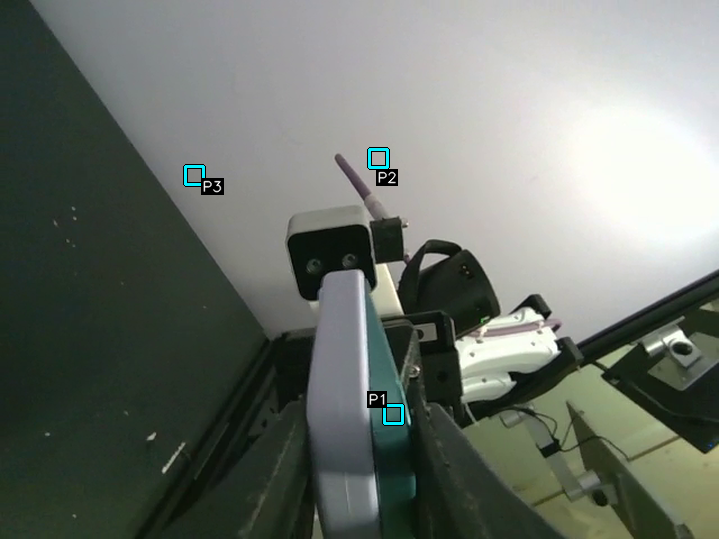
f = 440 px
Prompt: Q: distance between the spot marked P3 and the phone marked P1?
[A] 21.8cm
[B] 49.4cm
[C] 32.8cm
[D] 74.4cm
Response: D

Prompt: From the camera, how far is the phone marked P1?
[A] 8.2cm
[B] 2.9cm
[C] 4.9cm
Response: A

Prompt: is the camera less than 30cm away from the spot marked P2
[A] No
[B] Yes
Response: A

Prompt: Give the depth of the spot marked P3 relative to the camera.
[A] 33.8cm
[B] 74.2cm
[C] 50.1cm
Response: B

